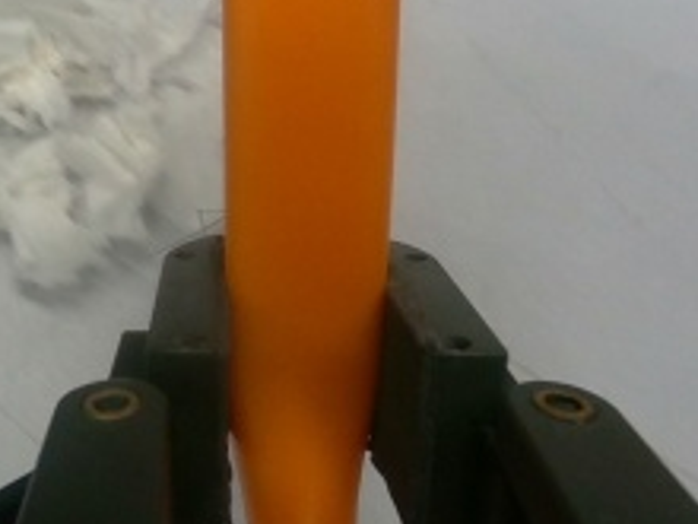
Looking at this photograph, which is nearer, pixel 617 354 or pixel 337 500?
pixel 337 500

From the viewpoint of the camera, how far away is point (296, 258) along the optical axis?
0.09 metres

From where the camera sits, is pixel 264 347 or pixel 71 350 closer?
pixel 264 347

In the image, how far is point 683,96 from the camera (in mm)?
224

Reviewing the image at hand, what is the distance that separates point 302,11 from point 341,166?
0.062ft

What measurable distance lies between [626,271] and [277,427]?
0.14 m

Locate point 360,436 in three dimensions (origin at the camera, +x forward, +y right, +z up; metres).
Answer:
(0.095, 0.001, -0.024)

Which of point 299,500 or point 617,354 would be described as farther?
point 617,354

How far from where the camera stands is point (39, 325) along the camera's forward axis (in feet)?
0.61

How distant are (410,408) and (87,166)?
0.525 feet

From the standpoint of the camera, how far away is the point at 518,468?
71 millimetres

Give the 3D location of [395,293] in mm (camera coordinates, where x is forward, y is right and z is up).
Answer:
(92, 6, -4)

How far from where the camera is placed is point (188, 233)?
193mm

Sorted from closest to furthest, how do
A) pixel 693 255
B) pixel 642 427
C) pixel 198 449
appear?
pixel 198 449
pixel 642 427
pixel 693 255

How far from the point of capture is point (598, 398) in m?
0.08

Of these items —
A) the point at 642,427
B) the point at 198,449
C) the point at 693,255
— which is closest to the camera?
the point at 198,449

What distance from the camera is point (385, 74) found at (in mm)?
86

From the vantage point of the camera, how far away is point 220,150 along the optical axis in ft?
0.67

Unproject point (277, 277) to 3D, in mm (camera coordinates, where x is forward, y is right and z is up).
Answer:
(87, -9, -2)

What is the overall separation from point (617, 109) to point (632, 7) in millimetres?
41

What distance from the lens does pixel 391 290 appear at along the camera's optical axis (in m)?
0.09

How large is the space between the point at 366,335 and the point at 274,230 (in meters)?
0.02

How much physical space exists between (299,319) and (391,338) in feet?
0.04
